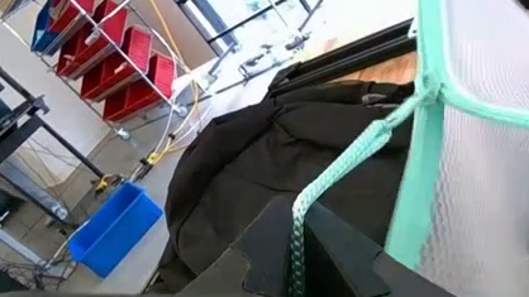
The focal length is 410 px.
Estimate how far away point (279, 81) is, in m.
0.81
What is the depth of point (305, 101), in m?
0.59
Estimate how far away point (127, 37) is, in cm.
363.3
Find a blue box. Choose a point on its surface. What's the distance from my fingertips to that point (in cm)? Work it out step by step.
Where the fingertips would meet: pixel (293, 220), depth ~ 11.0 cm
Blue box: pixel (104, 240), depth ~ 256.3 cm
Forward = object depth - fingertip depth = 256.3 - 11.0 = 245.3 cm
Right of the fingertips ~ -96.0 cm
Down from the fingertips ~ 55.7 cm
Straight-line distance = sqrt(forward**2 + right**2 + down**2) = sqrt(245.3**2 + (-96.0)**2 + 55.7**2) = 269.2 cm
